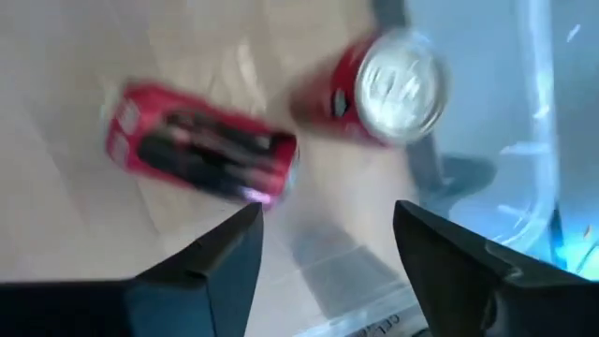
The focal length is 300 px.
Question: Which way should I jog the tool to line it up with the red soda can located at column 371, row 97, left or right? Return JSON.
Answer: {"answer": "right"}

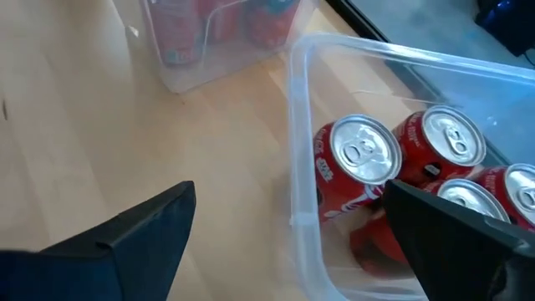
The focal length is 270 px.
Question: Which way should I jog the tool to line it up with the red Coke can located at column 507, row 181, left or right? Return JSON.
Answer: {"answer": "right"}

